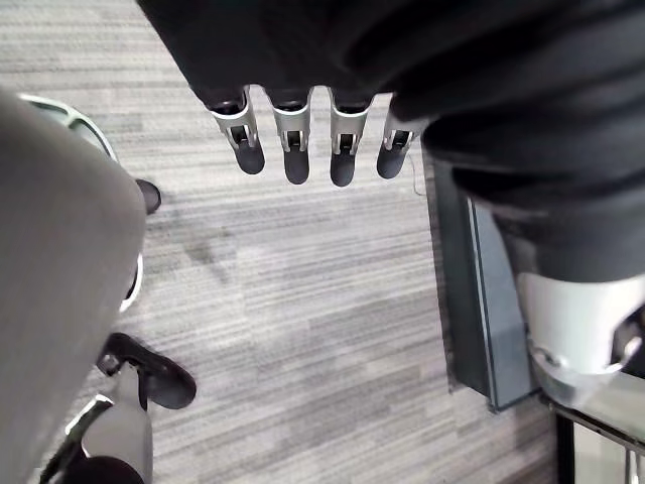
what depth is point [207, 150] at 57.9cm
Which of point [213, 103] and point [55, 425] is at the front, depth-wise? Point [213, 103]
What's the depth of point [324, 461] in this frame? 65.9cm
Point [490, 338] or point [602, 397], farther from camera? Point [602, 397]
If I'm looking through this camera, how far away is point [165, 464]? 55.8cm
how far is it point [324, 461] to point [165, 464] 30.9cm
